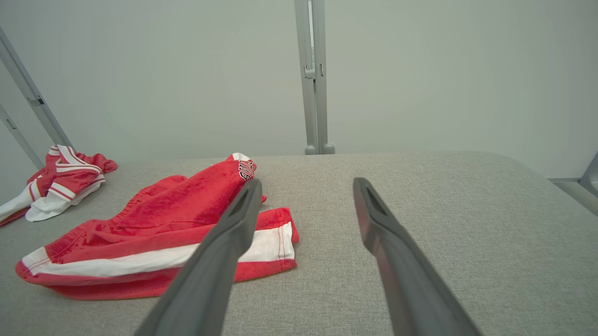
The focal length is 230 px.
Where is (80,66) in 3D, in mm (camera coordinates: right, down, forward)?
(-689, -317, 696)

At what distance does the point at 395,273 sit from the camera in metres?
0.066

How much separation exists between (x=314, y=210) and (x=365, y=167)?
0.144 m

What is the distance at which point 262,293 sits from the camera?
0.219 meters

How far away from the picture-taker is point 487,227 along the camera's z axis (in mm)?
266

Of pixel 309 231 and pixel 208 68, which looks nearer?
pixel 309 231

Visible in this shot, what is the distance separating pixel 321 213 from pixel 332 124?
46.8cm

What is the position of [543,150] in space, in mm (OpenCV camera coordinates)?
(772, -50, 694)

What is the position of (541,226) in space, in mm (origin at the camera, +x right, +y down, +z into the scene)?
(286, 71, 258)

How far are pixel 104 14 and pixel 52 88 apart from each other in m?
0.354

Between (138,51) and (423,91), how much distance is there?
0.836 metres

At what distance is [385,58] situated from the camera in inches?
24.43

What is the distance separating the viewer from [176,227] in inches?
10.10

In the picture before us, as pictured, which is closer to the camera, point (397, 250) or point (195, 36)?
point (397, 250)

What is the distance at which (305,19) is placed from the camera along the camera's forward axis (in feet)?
1.951

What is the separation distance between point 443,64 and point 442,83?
51 millimetres

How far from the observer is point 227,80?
2.249 ft

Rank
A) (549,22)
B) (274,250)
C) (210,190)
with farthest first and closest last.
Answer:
(549,22) > (210,190) > (274,250)

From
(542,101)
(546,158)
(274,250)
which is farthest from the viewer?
(546,158)

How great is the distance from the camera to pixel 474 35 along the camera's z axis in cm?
57.0

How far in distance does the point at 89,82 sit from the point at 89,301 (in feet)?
2.583

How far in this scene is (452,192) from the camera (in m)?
0.329

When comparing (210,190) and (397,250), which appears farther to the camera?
(210,190)
